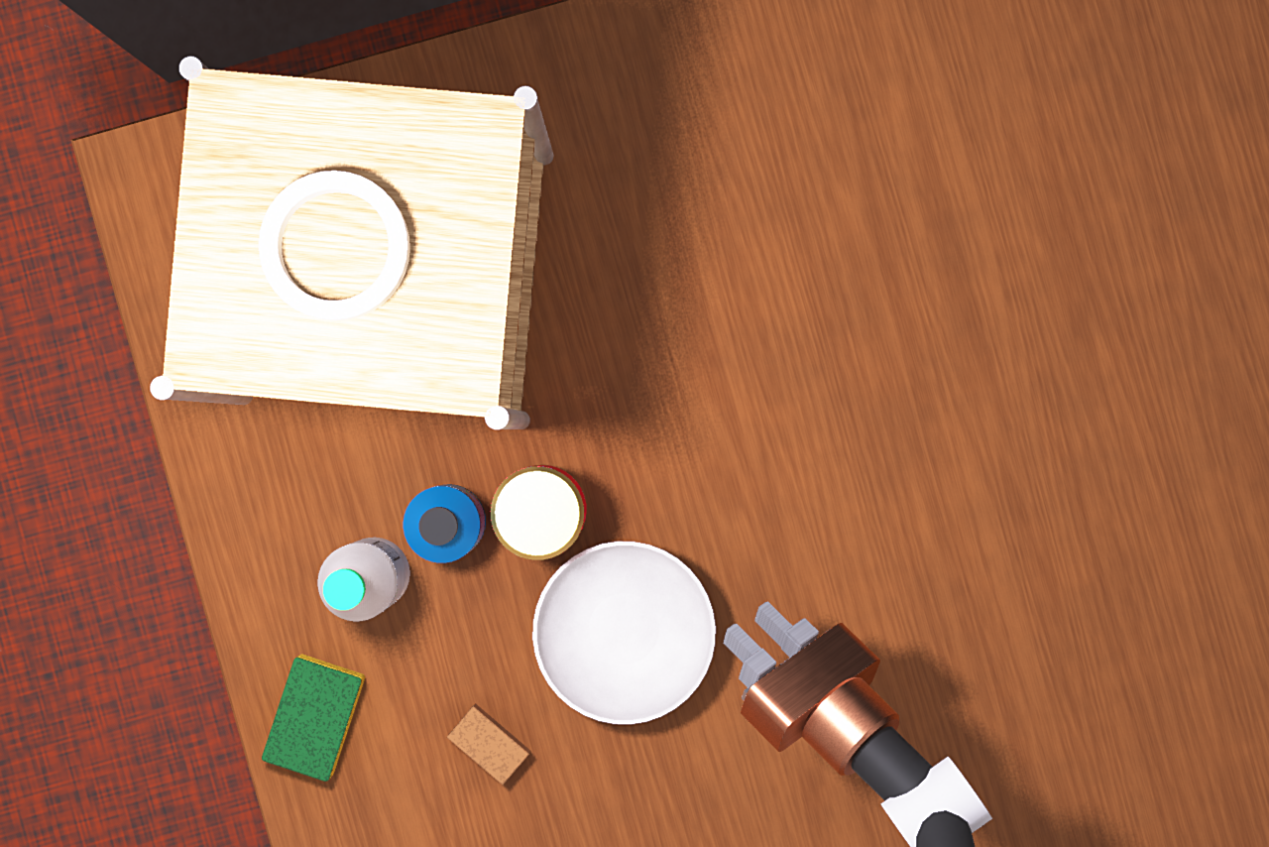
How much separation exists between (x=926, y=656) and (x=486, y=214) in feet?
2.010

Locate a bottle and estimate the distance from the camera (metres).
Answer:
(363,578), 1.989 metres

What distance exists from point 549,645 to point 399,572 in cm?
15.0

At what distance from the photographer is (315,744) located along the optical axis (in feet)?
7.089

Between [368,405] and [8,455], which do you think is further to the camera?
[8,455]

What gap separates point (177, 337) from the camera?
5.965 feet

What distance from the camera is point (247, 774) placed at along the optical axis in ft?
9.716

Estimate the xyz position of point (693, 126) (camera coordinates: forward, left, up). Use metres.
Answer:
(2.199, -0.049, 0.247)

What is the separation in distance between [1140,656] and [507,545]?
540 millimetres

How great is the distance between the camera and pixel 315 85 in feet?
5.967

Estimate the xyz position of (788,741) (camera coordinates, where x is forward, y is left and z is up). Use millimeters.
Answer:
(2025, -118, -243)

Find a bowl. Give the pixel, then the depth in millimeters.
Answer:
(624,633), 2193 millimeters

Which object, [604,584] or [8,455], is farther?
[8,455]

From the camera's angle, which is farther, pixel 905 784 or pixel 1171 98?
pixel 1171 98

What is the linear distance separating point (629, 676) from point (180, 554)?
923 mm

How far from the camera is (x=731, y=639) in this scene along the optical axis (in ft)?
6.753

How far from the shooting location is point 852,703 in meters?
2.003

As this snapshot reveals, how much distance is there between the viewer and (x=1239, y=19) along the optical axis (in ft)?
7.215

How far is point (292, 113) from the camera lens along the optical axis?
1.819m
